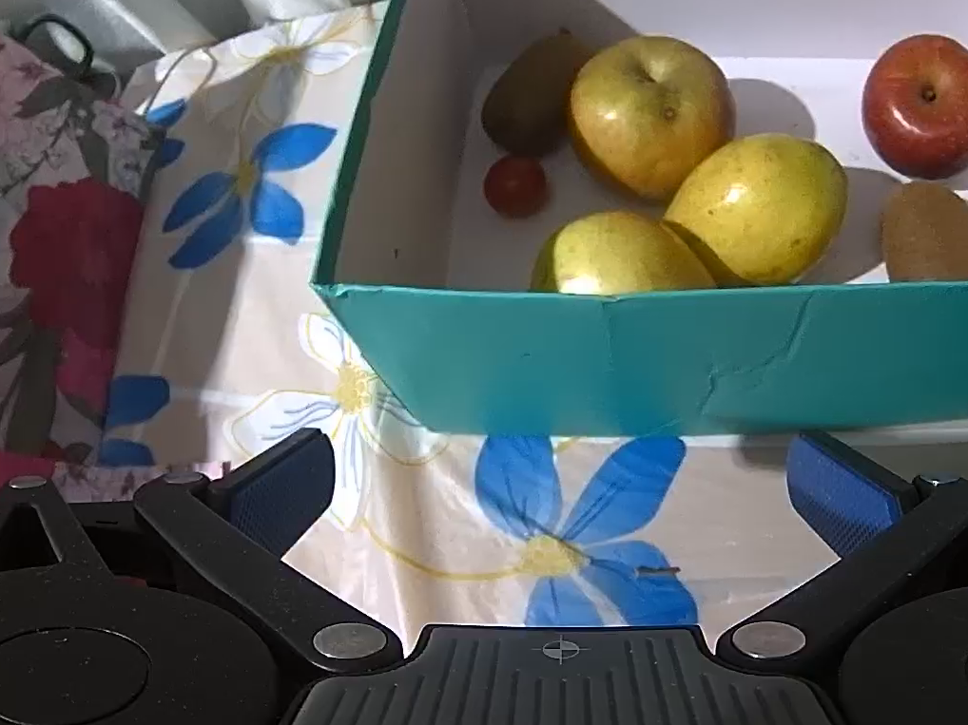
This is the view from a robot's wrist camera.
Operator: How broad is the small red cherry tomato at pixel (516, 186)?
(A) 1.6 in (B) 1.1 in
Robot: B
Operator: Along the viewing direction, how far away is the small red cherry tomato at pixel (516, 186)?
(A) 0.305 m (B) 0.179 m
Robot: A
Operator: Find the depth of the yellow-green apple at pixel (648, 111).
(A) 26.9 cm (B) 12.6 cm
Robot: A
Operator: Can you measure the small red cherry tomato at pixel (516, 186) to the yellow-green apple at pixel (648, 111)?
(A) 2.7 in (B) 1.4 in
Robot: A
